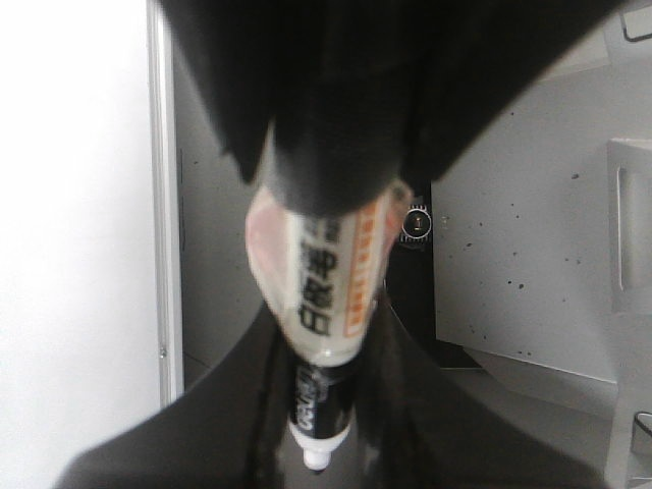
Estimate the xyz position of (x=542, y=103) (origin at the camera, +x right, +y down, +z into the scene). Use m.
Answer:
(0.235, -0.129, 0.549)

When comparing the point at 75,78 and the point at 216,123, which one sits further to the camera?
the point at 75,78

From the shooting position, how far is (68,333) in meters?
0.267

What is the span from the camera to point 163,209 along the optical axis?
1.046 ft

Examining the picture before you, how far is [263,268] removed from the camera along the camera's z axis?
0.096 meters

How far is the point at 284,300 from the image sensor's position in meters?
0.095

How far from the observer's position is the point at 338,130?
6.7 cm

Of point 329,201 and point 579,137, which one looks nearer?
point 329,201

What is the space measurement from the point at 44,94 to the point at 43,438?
0.576 ft

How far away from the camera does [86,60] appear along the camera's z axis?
0.911ft

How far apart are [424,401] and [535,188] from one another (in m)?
0.531

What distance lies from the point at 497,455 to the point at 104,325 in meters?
0.267

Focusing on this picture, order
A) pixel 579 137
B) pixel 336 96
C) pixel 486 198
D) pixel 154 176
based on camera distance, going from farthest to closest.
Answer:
pixel 486 198 > pixel 579 137 > pixel 154 176 > pixel 336 96

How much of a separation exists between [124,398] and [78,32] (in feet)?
0.685

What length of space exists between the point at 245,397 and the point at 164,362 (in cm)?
26.7

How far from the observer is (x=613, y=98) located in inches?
18.04

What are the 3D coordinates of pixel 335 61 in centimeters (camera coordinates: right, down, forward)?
(0.1, -1.9, 6.0)

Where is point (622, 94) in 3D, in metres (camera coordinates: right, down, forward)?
(0.264, -0.114, 0.450)

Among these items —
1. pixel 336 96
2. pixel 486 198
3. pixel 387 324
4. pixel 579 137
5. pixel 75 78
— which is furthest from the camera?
pixel 486 198

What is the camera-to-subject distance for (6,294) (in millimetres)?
242

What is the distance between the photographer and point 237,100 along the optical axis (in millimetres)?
64

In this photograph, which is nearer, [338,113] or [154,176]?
[338,113]

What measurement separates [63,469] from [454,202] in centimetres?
59.7
